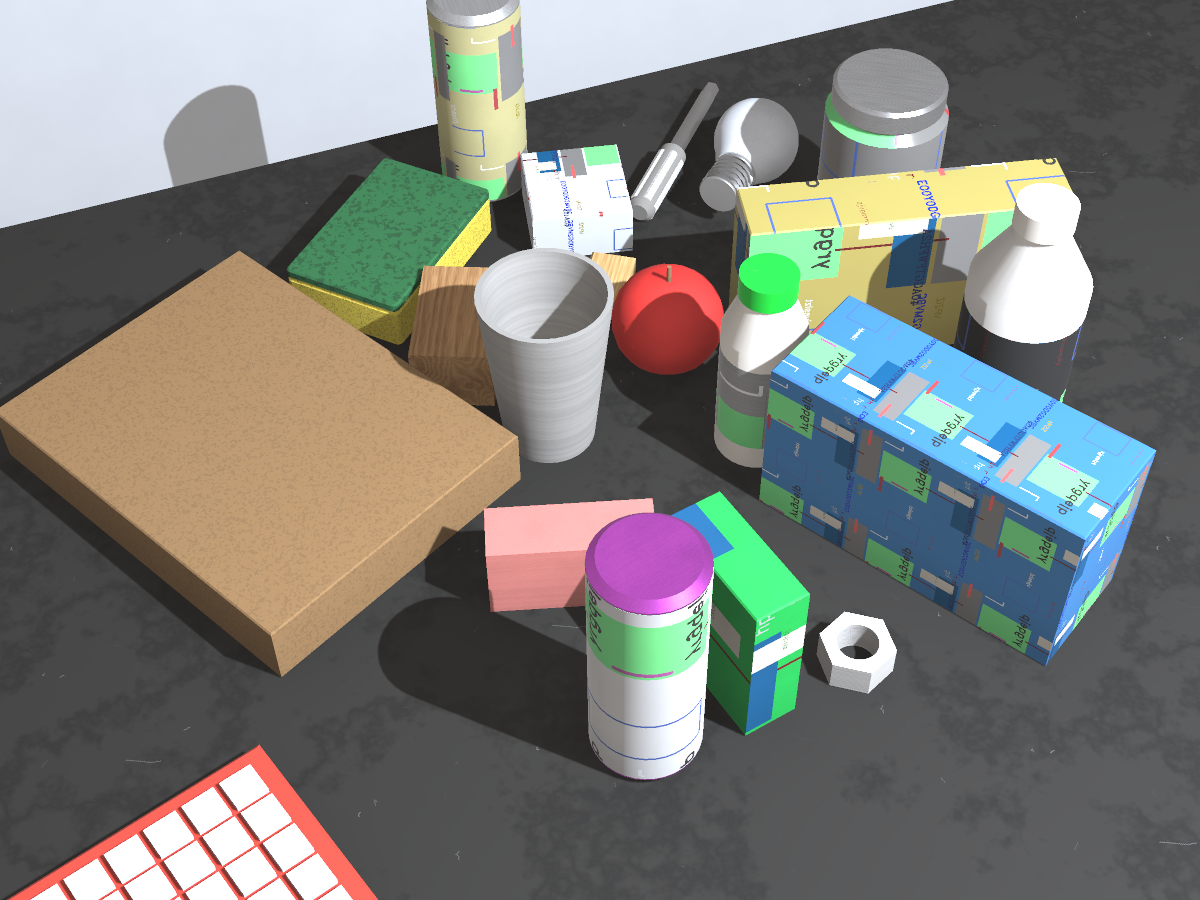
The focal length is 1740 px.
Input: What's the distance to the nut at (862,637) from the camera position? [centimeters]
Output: Around 83.7 cm
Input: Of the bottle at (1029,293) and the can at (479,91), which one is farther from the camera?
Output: The can
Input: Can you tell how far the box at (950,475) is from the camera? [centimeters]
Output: Around 79.5 cm
